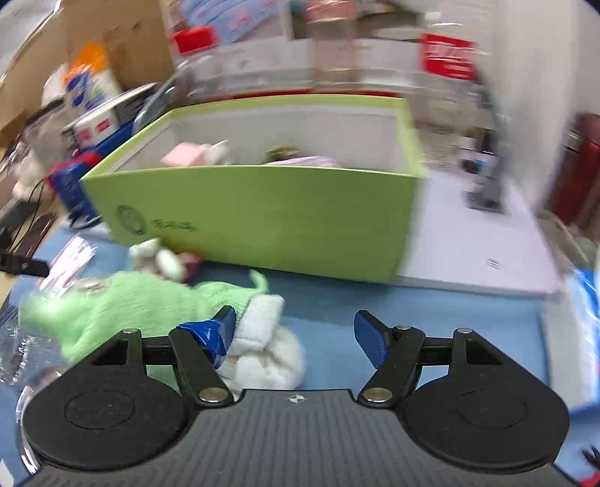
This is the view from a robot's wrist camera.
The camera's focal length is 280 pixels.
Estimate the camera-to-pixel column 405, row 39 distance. about 30.3 centimetres
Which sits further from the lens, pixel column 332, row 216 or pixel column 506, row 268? pixel column 506, row 268
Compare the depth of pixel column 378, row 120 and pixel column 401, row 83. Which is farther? pixel column 401, row 83
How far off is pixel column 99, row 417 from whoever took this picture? about 3.9 centimetres
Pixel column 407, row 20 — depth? about 28.0 centimetres
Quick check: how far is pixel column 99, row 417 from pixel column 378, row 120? about 29.9 centimetres
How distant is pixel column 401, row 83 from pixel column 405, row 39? about 9.2 centimetres
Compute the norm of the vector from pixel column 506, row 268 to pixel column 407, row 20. about 35.4 centimetres
